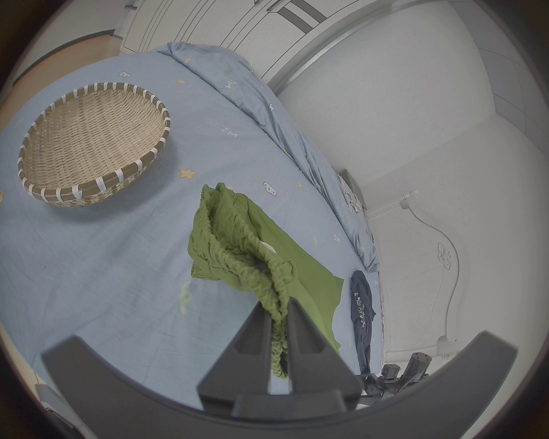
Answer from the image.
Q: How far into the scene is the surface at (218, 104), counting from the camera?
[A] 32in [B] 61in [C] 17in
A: C
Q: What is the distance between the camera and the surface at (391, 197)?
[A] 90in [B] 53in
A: B
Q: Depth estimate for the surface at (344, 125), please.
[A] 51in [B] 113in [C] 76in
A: A
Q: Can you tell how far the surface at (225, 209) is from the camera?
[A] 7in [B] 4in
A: B
